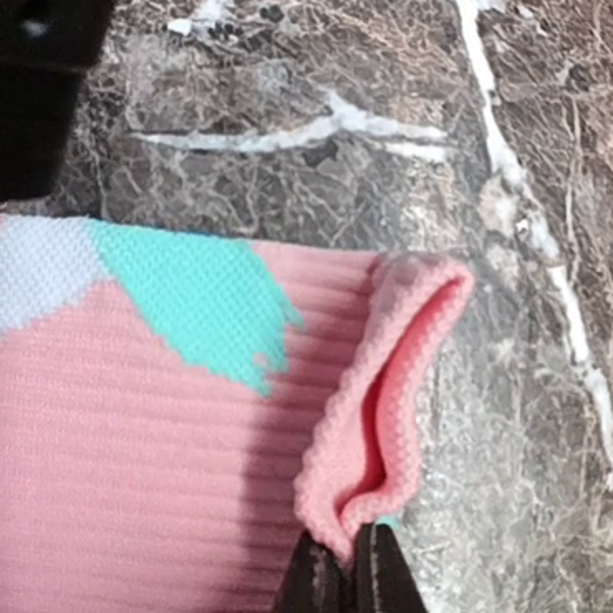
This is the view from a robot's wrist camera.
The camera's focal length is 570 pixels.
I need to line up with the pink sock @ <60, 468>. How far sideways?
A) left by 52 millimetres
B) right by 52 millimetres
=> A
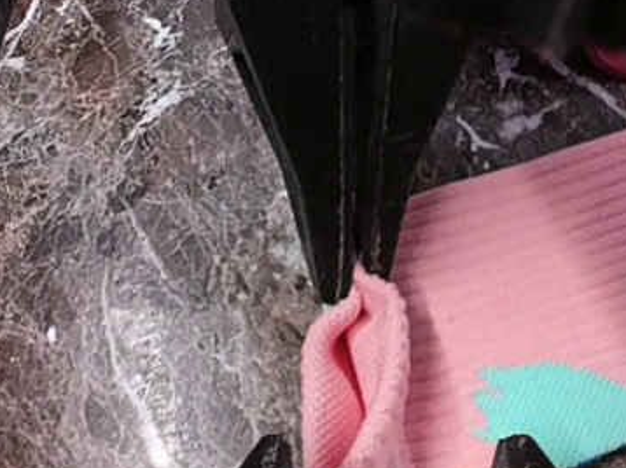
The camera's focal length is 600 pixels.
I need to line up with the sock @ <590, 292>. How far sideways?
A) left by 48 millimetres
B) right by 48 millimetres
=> B
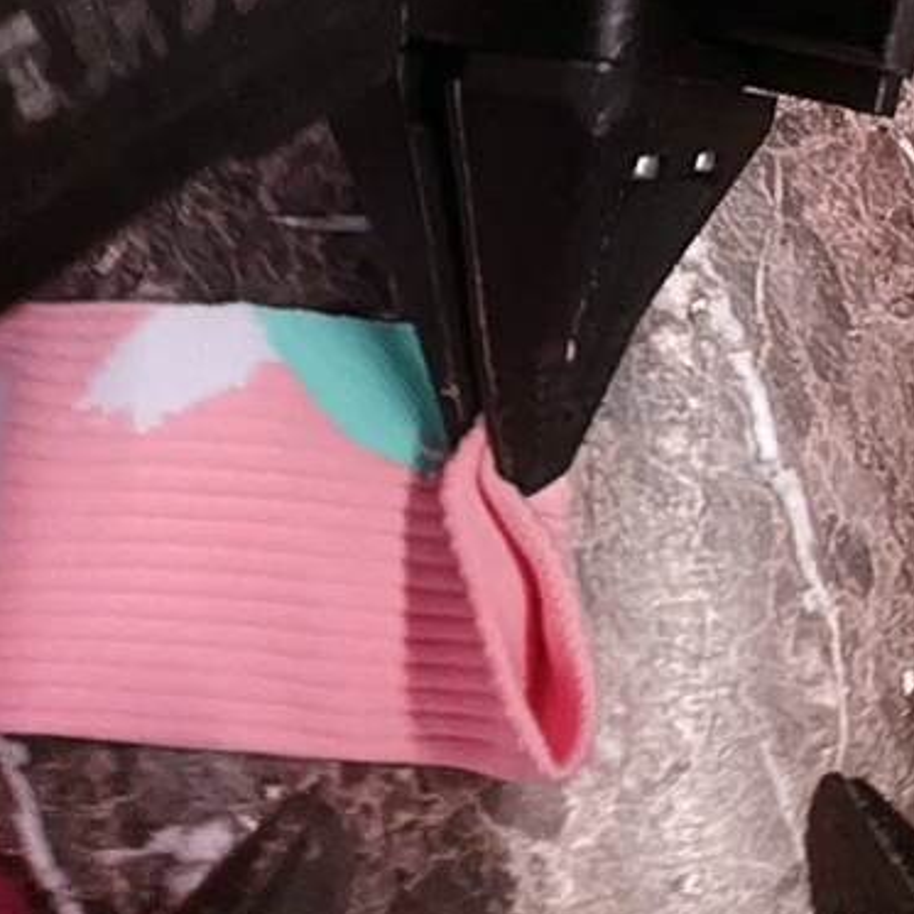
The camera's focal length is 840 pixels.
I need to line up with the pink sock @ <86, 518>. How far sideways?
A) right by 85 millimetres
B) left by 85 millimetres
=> B
